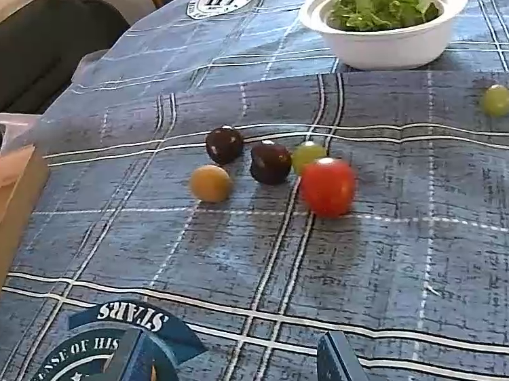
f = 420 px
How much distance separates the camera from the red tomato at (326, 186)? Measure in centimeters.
22.7
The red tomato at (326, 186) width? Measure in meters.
0.031
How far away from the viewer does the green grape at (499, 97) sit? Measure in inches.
9.2
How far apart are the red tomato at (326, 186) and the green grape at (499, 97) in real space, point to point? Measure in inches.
5.9
